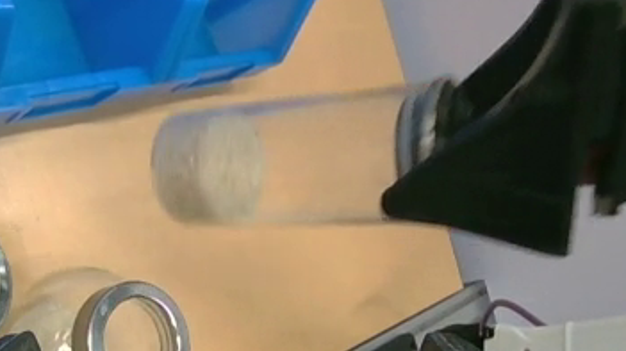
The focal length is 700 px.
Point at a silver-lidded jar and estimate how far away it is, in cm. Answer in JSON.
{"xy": [271, 159], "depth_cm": 33.5}
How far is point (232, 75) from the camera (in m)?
0.582
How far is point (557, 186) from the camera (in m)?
0.261
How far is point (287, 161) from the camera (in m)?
0.330
